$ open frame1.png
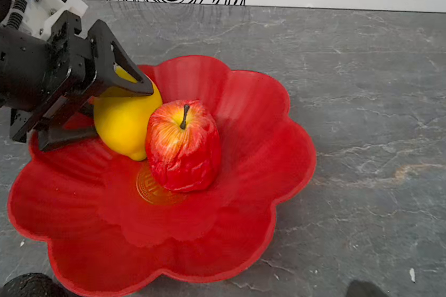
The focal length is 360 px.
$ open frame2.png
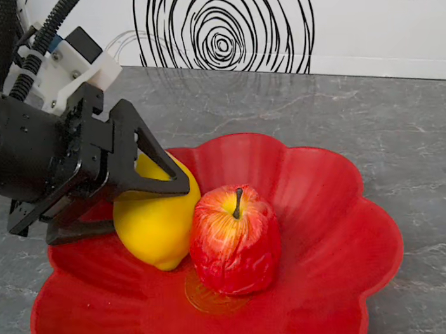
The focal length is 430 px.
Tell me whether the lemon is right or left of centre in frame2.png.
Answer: Left
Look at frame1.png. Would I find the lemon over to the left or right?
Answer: Left
